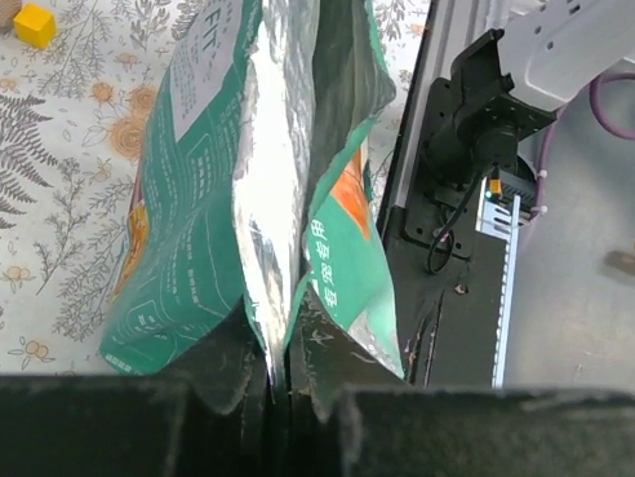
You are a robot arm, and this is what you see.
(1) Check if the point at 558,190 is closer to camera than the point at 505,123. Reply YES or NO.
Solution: NO
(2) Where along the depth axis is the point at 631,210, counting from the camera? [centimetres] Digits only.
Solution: 61.9
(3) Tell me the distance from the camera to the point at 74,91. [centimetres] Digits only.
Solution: 48.9
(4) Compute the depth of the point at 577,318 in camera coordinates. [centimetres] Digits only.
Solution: 54.6
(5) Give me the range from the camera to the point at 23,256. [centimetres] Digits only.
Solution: 42.6
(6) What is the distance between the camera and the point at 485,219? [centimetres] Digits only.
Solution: 55.8
